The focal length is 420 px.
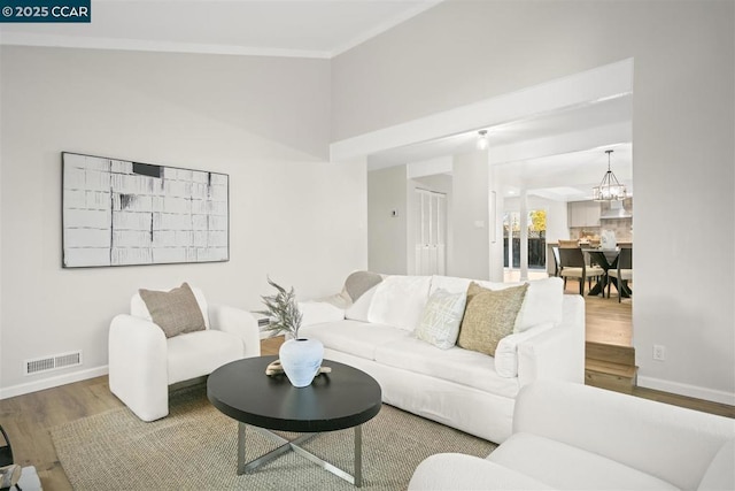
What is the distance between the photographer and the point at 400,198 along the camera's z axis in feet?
26.5

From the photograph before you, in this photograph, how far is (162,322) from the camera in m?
2.98

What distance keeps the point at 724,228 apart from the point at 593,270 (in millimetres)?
4121

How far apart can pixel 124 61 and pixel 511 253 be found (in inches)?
393

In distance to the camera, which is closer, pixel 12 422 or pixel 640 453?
pixel 640 453

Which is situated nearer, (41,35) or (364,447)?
(364,447)

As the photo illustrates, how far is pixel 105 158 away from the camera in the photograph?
3518 mm

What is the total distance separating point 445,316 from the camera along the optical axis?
2670 mm

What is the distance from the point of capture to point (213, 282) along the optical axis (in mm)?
4289

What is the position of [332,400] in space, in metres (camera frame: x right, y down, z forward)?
(-0.16, 0.69, 1.85)

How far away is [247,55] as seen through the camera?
4547 millimetres

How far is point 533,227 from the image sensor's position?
13180 mm

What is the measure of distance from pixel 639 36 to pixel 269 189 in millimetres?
3670

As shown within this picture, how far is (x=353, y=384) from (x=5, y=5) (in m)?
3.74

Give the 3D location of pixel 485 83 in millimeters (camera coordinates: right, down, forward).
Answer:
(1101, -1515, 3896)

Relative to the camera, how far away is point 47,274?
10.6 feet

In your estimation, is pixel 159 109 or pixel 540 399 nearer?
pixel 540 399

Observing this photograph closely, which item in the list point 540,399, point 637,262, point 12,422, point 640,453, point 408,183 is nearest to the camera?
point 640,453

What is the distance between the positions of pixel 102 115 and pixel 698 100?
15.0 ft

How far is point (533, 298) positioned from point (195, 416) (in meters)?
2.24

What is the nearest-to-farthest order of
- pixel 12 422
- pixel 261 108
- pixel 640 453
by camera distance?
pixel 640 453
pixel 12 422
pixel 261 108

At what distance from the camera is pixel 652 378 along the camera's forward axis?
9.99 feet

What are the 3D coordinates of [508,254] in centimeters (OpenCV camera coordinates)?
(393, 26, 1163)
